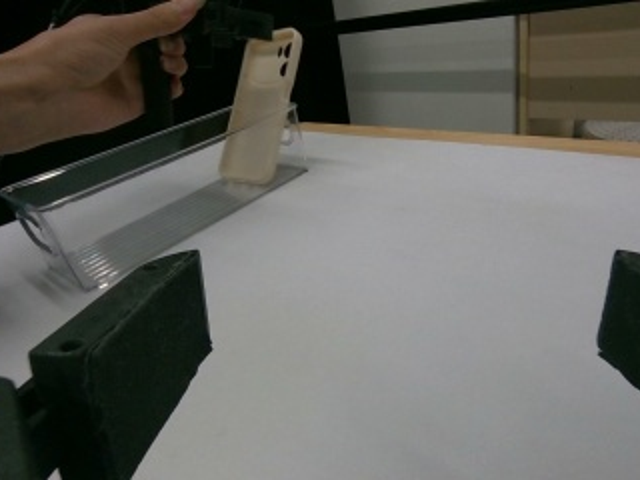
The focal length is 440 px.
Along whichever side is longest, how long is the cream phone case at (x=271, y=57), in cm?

About 14.9 centimetres

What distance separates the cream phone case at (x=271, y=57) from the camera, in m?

About 0.434 metres

